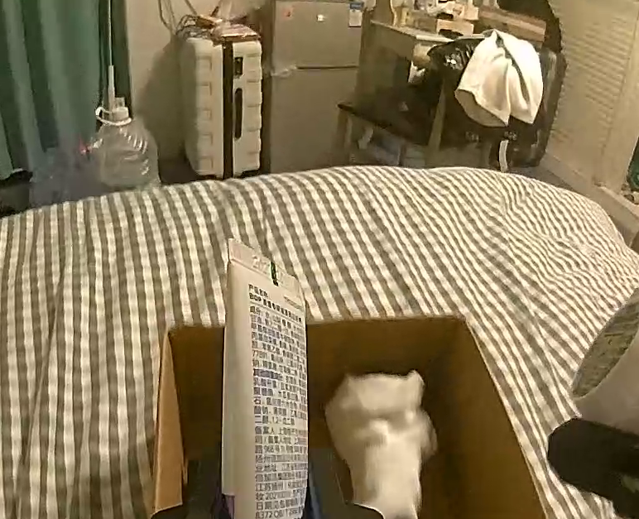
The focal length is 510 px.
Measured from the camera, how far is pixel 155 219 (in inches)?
23.50

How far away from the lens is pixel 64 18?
1.86 m

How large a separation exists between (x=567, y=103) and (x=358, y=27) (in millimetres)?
1345

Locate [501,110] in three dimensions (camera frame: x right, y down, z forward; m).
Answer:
(0.542, -0.454, 1.410)

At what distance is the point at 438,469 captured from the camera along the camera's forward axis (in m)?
0.37

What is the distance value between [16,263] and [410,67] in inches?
77.13

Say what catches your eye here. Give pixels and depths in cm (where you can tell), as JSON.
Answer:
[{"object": "white printed tube", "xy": [264, 424], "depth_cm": 9.7}, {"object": "water jug", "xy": [126, 152]}, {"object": "open cardboard box", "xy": [497, 466], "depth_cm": 30.3}]

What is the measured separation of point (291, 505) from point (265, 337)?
1.41 inches

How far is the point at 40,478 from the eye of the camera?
0.33 m

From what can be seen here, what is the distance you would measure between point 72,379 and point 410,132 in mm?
1520

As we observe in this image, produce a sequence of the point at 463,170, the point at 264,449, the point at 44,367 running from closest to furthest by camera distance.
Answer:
the point at 264,449, the point at 44,367, the point at 463,170

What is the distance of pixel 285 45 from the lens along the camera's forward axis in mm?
1921

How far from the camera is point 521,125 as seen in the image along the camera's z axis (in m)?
1.46

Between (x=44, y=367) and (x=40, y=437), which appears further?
(x=44, y=367)

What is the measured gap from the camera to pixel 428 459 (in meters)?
0.38

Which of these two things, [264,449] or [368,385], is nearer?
[264,449]

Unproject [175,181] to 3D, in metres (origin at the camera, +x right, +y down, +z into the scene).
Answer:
(-0.600, -0.339, 2.081)

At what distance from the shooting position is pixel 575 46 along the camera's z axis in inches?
95.80
